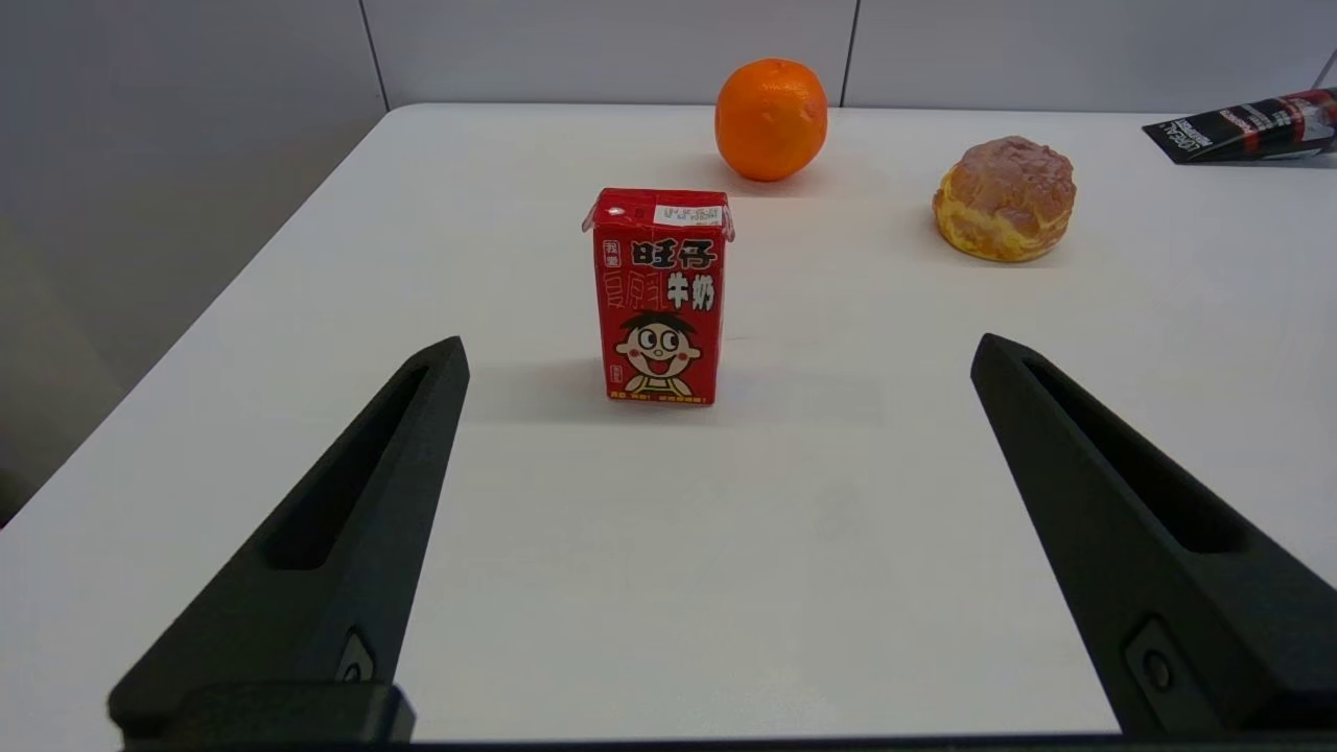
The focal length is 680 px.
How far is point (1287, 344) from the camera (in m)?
0.336
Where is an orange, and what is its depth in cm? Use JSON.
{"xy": [773, 97], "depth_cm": 42.3}
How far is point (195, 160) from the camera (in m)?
0.627
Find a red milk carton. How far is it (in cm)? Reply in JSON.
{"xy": [661, 228], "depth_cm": 24.4}
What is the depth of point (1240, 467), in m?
0.272
